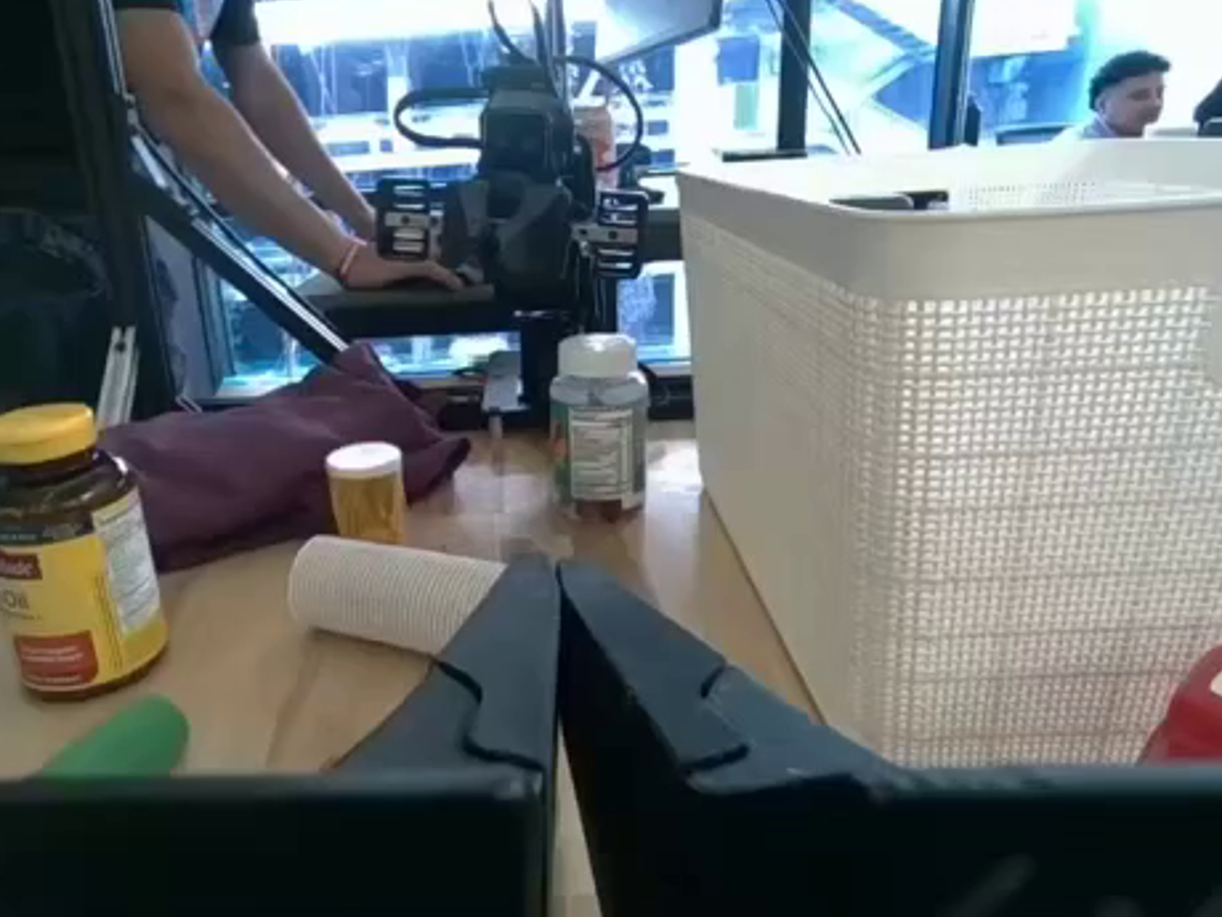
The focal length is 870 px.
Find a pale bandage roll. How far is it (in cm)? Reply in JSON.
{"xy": [381, 594], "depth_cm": 43.7}
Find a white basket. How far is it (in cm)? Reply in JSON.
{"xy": [1008, 381], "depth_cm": 26.0}
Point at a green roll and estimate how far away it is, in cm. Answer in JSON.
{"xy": [134, 748], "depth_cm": 34.9}
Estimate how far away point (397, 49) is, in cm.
376.7
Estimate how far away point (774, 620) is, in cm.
44.4
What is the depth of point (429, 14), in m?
3.728
